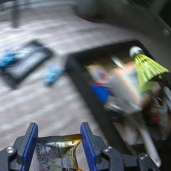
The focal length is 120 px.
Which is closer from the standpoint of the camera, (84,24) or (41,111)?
(41,111)

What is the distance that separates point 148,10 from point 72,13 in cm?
129.7

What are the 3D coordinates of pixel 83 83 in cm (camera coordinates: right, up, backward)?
(-0.4, 0.4, -27.2)

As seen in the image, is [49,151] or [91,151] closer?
[91,151]

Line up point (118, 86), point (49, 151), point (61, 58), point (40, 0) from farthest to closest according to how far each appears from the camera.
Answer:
point (40, 0) → point (61, 58) → point (118, 86) → point (49, 151)

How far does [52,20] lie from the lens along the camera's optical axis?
42.8 cm

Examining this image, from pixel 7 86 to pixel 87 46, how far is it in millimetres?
285

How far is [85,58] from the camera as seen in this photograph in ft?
1.010

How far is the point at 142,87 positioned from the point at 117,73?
54 mm

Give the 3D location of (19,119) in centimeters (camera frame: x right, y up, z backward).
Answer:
(-13.8, -7.2, -22.7)

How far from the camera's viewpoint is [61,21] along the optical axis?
1.444 ft

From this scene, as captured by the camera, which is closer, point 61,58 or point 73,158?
point 73,158

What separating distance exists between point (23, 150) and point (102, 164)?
55 millimetres

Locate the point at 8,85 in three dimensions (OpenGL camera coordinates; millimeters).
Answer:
(-181, 1, -248)

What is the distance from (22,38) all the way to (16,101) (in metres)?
0.214

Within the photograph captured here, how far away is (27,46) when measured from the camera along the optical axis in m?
0.319

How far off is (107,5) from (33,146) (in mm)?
939

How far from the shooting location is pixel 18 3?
360 mm

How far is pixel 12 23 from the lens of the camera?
0.353 meters

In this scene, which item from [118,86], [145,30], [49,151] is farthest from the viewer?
[145,30]

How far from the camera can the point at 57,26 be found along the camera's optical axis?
41.6 centimetres

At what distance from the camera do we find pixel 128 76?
22.4 cm

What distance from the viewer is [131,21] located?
0.732m
